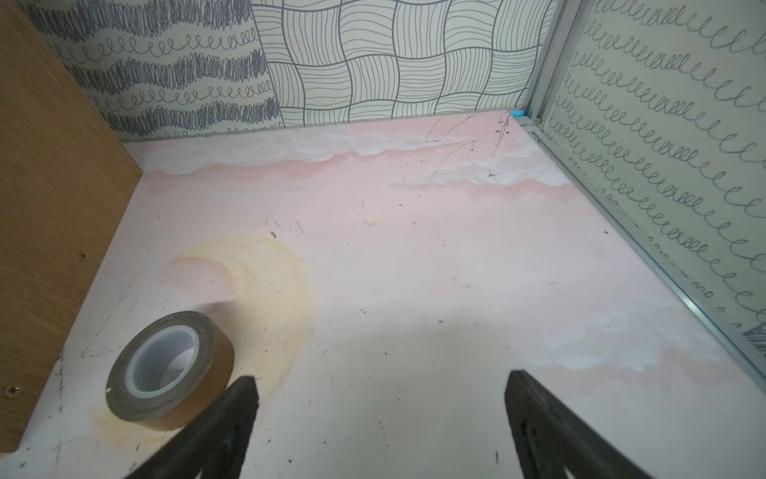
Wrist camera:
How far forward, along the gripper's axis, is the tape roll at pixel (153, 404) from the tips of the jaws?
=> about 24 mm
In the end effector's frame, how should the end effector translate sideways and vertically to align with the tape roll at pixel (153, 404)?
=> left 119 mm, down 49 mm
